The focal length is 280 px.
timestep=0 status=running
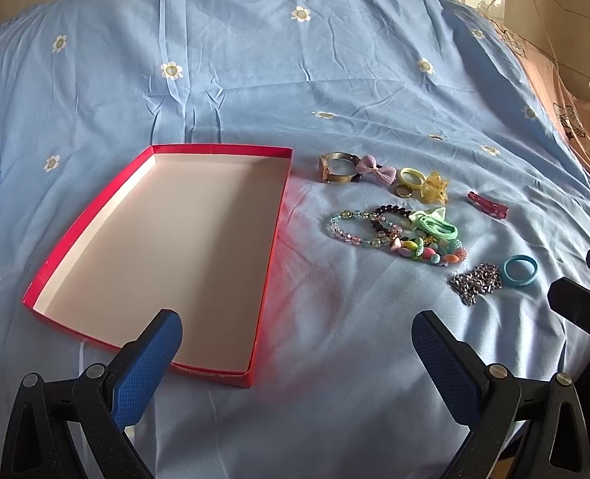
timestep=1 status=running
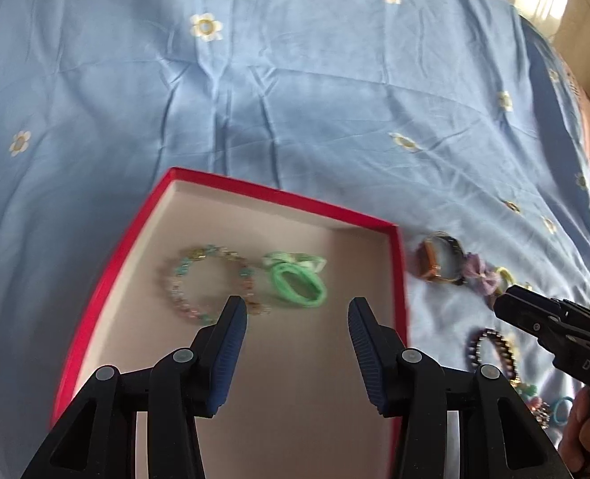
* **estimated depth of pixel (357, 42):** 35 centimetres
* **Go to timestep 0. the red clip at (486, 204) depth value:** 28 centimetres
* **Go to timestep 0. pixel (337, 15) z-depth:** 49 centimetres
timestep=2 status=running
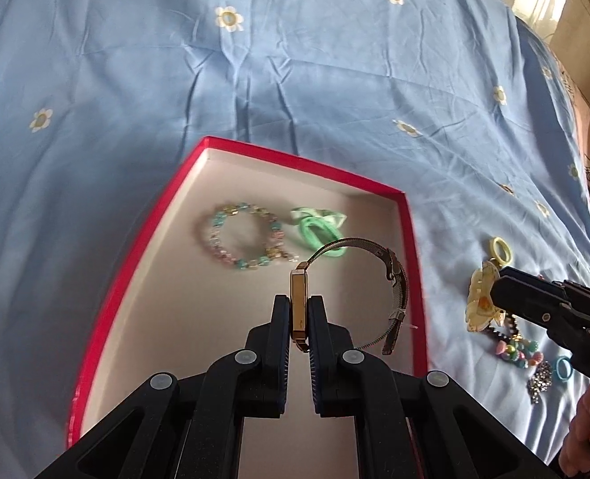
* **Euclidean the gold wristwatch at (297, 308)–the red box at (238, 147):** 19 centimetres
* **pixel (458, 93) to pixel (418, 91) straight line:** 11 centimetres
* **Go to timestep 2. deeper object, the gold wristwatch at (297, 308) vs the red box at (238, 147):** the red box
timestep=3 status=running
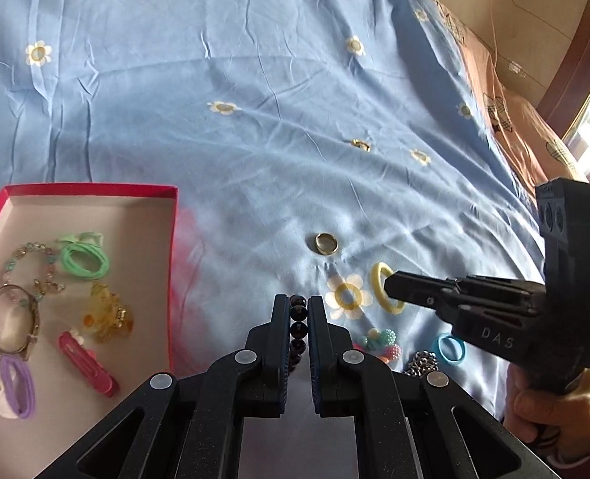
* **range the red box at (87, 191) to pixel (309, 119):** 32 centimetres
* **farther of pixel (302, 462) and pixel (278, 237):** pixel (278, 237)
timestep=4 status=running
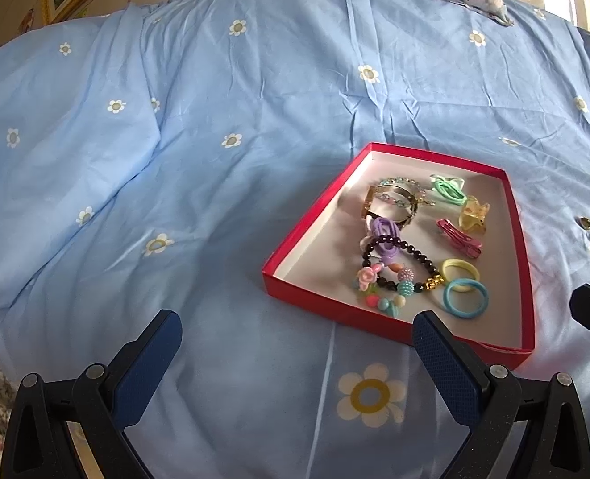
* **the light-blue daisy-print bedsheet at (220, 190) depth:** 42 centimetres
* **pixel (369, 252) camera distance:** 23 centimetres
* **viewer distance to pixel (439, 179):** 31 centimetres
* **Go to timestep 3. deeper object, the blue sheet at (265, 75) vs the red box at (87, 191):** the blue sheet
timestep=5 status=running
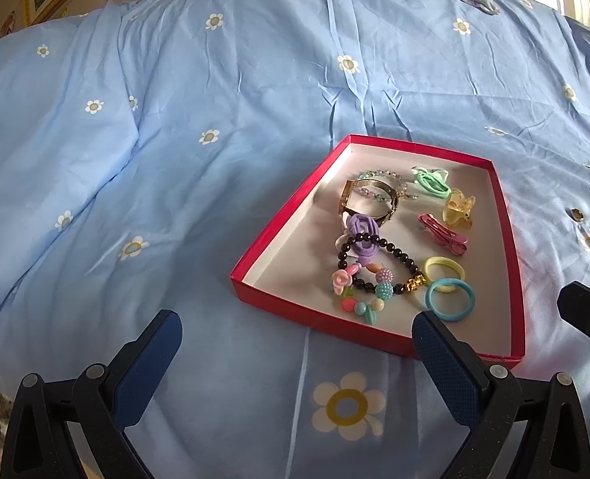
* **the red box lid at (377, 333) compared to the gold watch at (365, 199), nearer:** the red box lid
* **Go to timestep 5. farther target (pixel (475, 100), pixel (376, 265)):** pixel (475, 100)
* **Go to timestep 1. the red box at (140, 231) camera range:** 19 centimetres
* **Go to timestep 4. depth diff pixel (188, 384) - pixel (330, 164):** -25 centimetres
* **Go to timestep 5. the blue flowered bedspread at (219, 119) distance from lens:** 54 centimetres
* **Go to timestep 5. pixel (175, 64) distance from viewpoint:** 53 centimetres
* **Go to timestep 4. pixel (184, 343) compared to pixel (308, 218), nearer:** pixel (184, 343)
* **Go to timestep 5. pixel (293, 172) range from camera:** 38 centimetres
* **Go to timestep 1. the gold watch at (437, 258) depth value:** 26 centimetres
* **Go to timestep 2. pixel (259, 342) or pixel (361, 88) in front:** pixel (259, 342)
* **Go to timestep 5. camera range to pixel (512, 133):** 39 centimetres
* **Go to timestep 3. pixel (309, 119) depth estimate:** 40 centimetres
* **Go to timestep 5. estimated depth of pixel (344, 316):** 19 centimetres
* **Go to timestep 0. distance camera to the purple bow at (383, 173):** 32 centimetres
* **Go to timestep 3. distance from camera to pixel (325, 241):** 27 centimetres
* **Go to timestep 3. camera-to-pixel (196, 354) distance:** 17 centimetres
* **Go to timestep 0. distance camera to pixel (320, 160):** 35 centimetres
